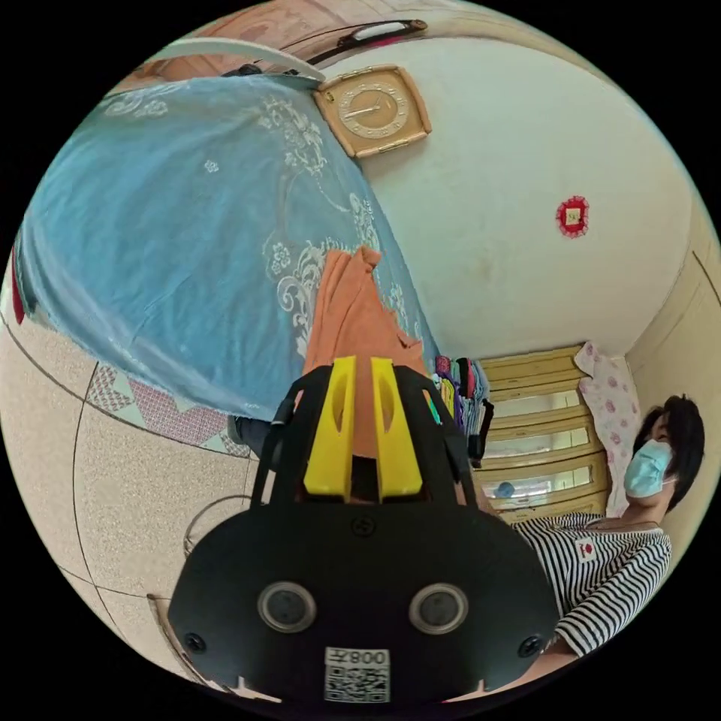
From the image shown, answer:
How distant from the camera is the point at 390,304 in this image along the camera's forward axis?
874mm

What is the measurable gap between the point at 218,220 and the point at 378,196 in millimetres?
1034

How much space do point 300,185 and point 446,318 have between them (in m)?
1.609

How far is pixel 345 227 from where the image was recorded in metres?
0.558

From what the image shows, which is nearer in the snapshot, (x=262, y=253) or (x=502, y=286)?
(x=262, y=253)

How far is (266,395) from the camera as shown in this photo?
0.290m

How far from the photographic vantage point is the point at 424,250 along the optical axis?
46.45 inches

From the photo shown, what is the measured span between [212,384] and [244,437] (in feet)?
2.064

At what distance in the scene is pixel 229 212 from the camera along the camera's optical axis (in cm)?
21.2

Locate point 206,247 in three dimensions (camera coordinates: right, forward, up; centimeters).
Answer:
(-18.9, 18.8, 14.3)

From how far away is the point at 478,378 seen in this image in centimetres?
176.5

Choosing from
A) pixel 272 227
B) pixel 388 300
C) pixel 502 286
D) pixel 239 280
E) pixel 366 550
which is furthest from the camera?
pixel 502 286

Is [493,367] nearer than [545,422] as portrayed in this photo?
No

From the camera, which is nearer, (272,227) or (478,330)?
(272,227)

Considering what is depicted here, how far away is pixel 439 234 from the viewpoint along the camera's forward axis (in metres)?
1.062

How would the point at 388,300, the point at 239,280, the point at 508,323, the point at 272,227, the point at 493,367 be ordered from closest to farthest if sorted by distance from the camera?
1. the point at 239,280
2. the point at 272,227
3. the point at 388,300
4. the point at 508,323
5. the point at 493,367

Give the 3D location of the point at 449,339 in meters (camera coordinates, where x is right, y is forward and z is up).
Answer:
(0.862, 1.991, 0.260)

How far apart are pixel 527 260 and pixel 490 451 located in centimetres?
172.2

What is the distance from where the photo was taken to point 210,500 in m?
0.605

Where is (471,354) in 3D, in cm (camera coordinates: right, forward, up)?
(119.9, 215.6, 13.1)

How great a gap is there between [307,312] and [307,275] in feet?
0.255

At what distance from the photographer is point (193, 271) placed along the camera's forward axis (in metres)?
0.175

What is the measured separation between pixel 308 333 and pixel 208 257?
20.9 centimetres
